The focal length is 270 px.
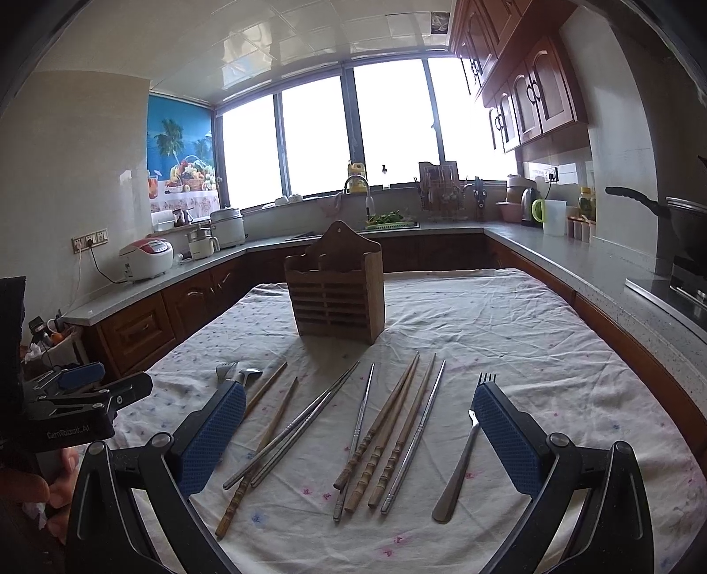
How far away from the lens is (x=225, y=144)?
6.936 ft

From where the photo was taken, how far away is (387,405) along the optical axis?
280 mm

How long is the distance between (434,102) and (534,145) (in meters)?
1.032

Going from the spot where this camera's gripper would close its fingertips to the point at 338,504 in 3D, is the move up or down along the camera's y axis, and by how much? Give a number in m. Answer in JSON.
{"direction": "down", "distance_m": 0.120}

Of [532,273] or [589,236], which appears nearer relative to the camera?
[532,273]

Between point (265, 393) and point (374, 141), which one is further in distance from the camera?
point (374, 141)

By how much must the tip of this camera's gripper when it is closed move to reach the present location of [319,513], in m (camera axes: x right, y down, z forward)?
(-0.032, 0.127, 0.034)

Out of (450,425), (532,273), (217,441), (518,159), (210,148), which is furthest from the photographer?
(210,148)

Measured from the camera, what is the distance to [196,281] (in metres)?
1.222

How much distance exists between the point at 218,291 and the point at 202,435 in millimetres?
1513

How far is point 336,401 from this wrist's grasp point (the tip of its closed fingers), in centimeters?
18.9

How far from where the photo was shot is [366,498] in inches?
6.89

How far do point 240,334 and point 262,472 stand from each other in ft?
1.114

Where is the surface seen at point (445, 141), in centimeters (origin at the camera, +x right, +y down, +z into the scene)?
(67.0, -126.4, 178.4)

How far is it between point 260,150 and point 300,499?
2.617m

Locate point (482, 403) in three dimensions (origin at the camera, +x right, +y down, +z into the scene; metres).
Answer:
(0.049, 0.040, 0.096)

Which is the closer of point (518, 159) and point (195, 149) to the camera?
point (518, 159)

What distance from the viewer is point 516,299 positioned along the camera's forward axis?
49.8 cm

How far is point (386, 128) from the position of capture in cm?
184.7

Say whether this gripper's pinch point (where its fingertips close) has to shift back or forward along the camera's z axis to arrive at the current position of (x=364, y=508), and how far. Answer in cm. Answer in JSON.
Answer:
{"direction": "forward", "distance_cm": 3.7}

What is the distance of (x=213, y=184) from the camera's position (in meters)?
2.119

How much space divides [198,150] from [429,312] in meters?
2.491

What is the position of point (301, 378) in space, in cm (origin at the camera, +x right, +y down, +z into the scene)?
(-7.8, 10.1, 35.0)

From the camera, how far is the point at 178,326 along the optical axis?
109.2 centimetres

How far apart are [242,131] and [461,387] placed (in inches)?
108.81

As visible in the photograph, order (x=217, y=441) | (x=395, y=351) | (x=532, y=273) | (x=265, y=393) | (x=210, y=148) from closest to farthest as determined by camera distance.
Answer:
(x=217, y=441) < (x=265, y=393) < (x=395, y=351) < (x=532, y=273) < (x=210, y=148)

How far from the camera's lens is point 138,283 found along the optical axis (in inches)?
42.22
